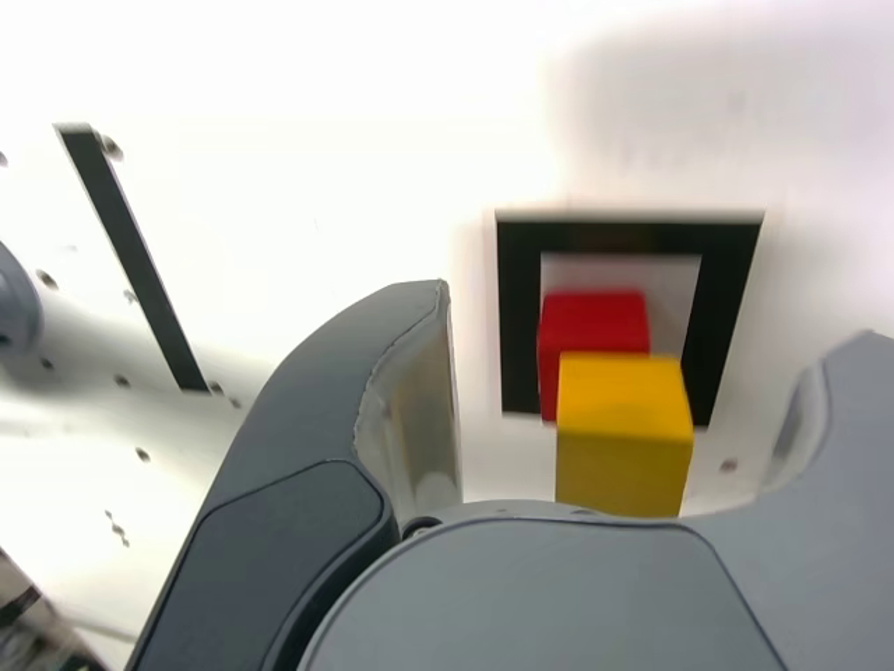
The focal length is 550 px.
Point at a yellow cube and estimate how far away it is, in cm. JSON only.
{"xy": [622, 418], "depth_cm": 16.9}
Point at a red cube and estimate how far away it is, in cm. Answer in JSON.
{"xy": [604, 322], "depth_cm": 20.6}
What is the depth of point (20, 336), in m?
0.304
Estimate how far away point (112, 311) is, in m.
0.293
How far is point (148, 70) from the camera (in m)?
0.212
